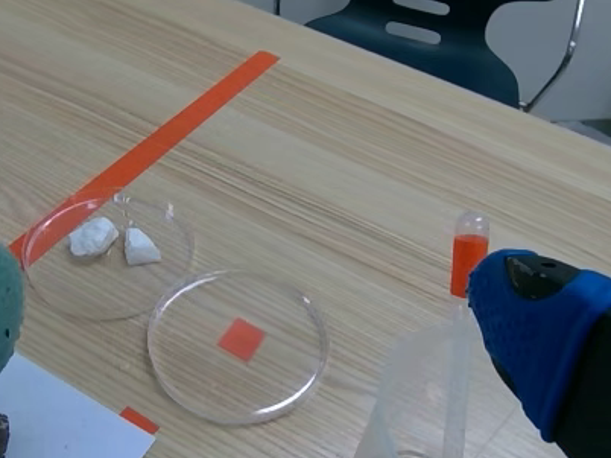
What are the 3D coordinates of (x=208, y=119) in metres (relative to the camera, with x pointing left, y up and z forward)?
(0.070, 0.079, 0.437)

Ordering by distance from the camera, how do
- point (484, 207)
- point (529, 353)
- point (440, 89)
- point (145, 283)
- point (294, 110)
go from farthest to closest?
point (440, 89)
point (294, 110)
point (484, 207)
point (145, 283)
point (529, 353)

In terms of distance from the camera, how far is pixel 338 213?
1.276 ft

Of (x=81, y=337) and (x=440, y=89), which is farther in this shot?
(x=440, y=89)

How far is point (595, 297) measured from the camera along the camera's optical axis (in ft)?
0.286

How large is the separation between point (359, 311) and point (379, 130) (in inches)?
6.88

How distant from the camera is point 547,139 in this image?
0.486 m

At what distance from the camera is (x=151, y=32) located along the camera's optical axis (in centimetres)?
50.8

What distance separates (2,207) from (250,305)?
0.525ft

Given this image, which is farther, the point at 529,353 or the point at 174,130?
the point at 174,130

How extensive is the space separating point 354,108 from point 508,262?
38.0 cm

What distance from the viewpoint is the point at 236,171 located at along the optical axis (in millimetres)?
403

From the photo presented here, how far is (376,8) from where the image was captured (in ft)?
3.855

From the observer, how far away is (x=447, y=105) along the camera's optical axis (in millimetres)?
497

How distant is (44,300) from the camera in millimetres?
310

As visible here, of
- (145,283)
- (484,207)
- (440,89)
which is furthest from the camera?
(440,89)

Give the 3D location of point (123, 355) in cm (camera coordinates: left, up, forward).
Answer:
(9.1, -6.3, 29.5)

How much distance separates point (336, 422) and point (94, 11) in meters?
0.415

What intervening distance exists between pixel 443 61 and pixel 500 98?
0.128 metres

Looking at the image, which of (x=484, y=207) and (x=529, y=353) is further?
(x=484, y=207)

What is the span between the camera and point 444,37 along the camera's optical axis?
1161mm

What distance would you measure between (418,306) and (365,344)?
0.044 metres

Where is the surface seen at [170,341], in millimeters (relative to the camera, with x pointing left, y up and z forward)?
(69, -58, 304)
